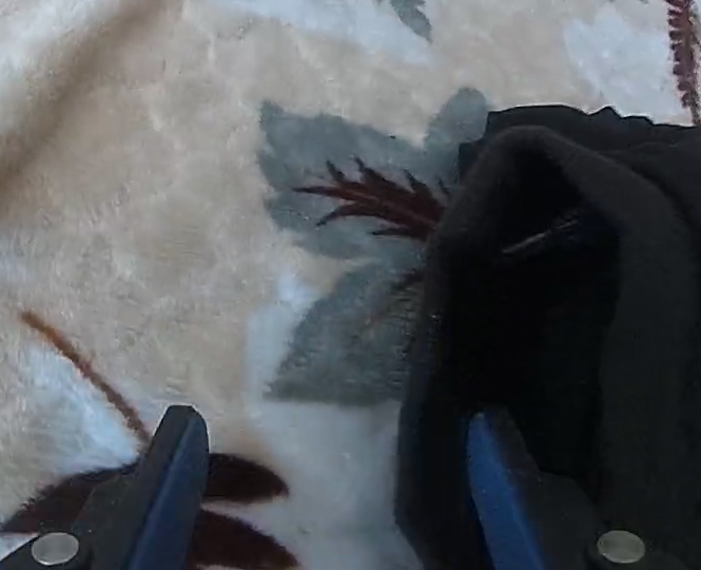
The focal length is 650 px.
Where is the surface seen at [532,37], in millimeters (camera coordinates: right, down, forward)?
(87, -116, 284)

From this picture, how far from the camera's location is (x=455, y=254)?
0.147 m

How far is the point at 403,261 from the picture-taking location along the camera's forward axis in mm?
190

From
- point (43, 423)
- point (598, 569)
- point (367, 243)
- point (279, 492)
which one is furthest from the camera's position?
point (367, 243)

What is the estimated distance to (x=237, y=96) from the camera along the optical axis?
180 mm

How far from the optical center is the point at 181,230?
156 millimetres

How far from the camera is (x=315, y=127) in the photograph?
0.630 ft

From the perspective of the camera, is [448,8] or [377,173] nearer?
[377,173]

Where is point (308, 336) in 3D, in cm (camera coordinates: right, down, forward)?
(-1.1, 1.3, 16.4)

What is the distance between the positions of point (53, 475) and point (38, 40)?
0.343 feet

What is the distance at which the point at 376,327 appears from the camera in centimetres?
17.5

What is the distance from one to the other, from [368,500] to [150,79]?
0.123m

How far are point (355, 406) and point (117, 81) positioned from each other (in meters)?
0.104

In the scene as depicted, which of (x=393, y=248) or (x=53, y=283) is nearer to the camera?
(x=53, y=283)

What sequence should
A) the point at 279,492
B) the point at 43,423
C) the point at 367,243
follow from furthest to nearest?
the point at 367,243, the point at 279,492, the point at 43,423

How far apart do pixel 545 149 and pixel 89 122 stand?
0.112 metres

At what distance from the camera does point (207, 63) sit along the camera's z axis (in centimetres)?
17.8

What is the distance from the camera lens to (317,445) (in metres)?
0.152

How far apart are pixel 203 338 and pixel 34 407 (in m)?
0.044

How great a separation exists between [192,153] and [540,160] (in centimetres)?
8.9

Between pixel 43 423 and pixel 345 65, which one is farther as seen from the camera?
pixel 345 65

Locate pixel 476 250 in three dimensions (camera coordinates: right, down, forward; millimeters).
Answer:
(29, -8, 147)

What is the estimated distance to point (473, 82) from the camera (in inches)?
9.62
